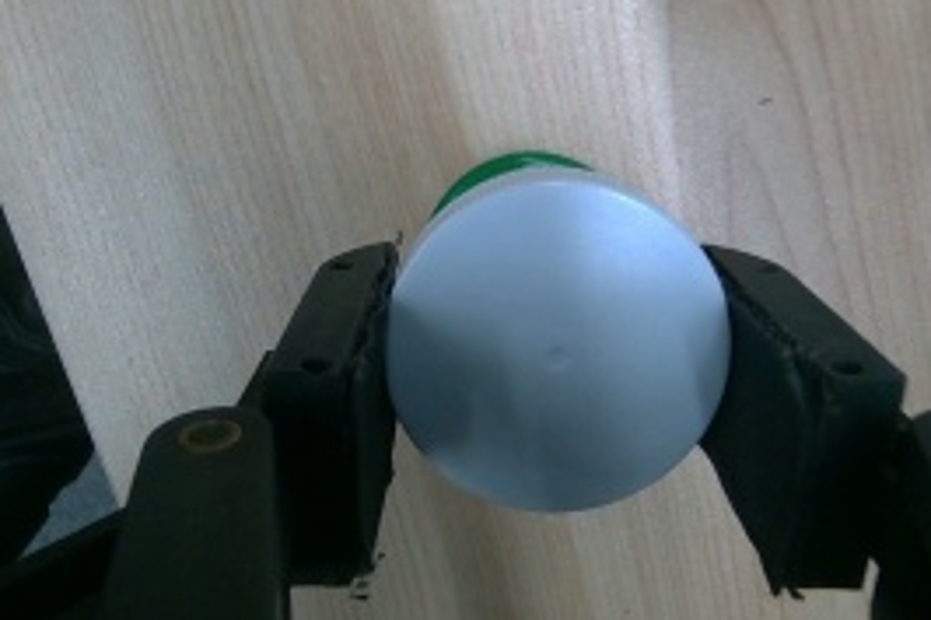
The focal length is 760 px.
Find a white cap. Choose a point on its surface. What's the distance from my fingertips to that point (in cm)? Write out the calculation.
Where the fingertips would meet: pixel (538, 299), depth ≈ 11.2 cm
White cap: pixel (561, 345), depth ≈ 8.5 cm
Forward = object depth - fingertip depth = 8.5 - 11.2 = -2.7 cm
Right of the fingertips ≈ 0.0 cm
Down from the fingertips ≈ 0.4 cm
Distance = sqrt(forward^2 + right^2 + down^2) = sqrt((-2.7)^2 + 0.0^2 + 0.4^2) = 2.7 cm
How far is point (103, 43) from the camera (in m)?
0.13
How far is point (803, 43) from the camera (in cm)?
13.2
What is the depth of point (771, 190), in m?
0.14
